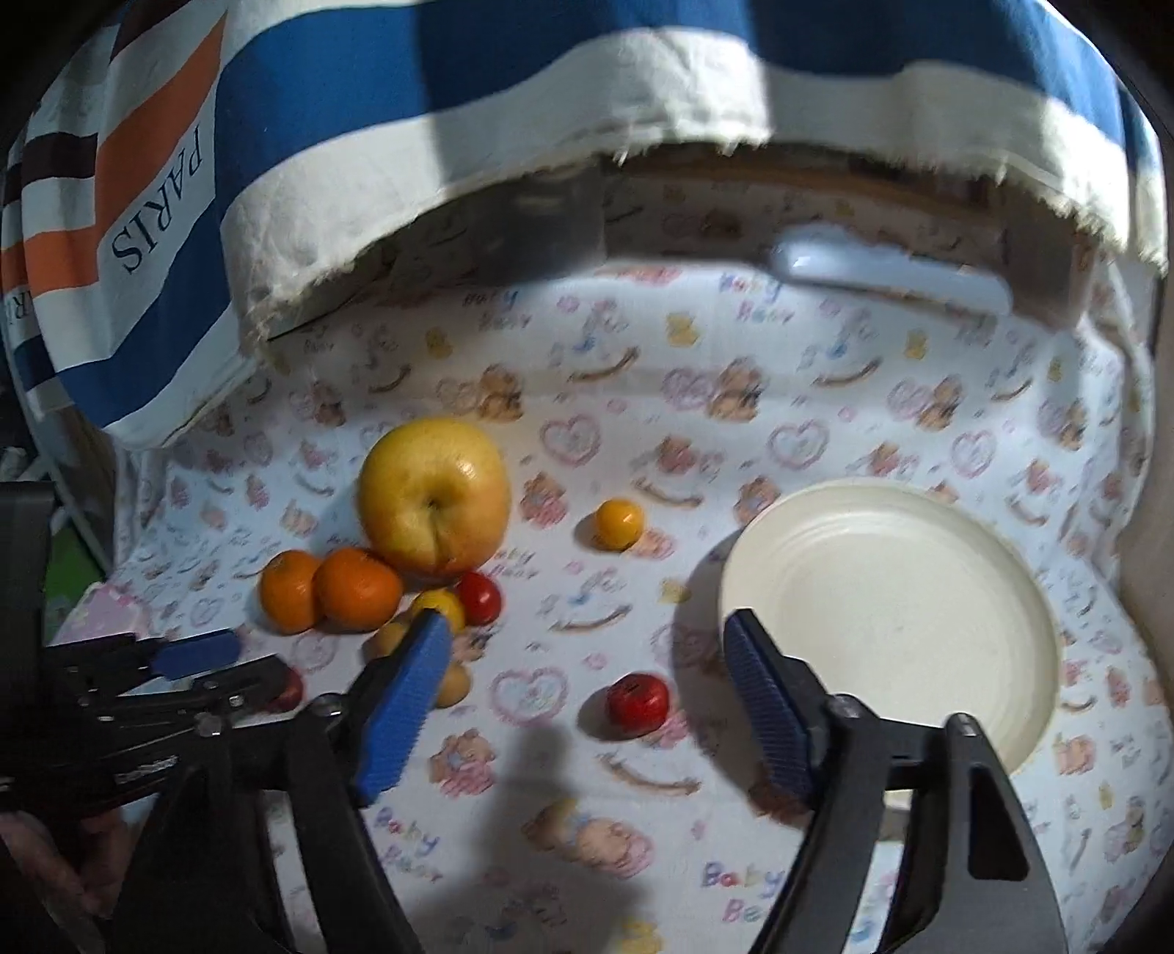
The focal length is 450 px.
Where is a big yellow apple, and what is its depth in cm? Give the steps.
Pixel: (434, 481)
Endpoints: (434, 418), (434, 577)
Span in the image = 577 − 418 = 159 px
Physical span ≈ 8.3 cm
Distance from the camera = focal length × physical span / span in the image = 450 × 8.3 / 159 = 23.5 cm
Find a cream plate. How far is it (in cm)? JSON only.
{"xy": [910, 610], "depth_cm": 18.4}
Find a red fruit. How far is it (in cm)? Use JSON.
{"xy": [637, 700], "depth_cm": 16.0}
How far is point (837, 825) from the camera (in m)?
0.043
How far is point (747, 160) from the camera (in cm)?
25.9
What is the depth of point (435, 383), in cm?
24.8
